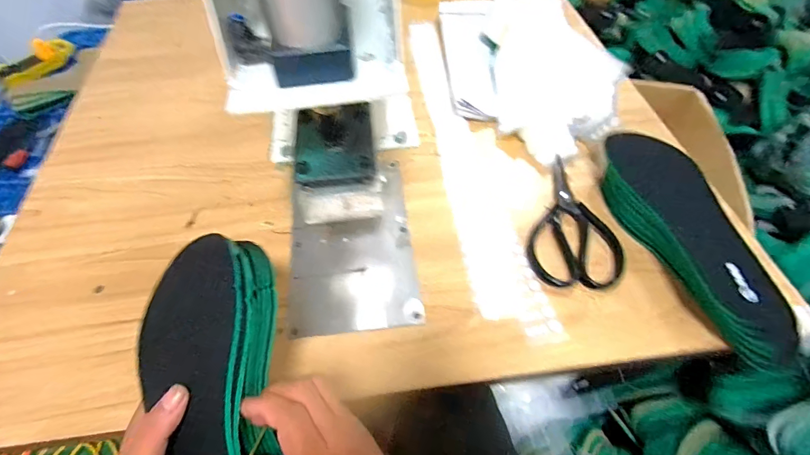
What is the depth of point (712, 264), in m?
0.39
